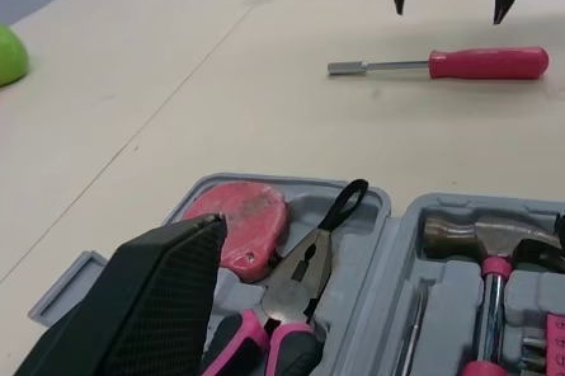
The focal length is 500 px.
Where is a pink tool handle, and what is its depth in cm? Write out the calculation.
Location: (517, 62)
Endpoints: (429, 63), (547, 63)
Size in pixels = 547 − 429 = 118 px
Real size ≈ 8.2 cm
Distance = focal length × real size / size in pixels = 500 × 8.2 / 118 = 34.7 cm
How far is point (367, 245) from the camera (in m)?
0.239
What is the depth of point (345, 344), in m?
0.197
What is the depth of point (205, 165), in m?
0.341
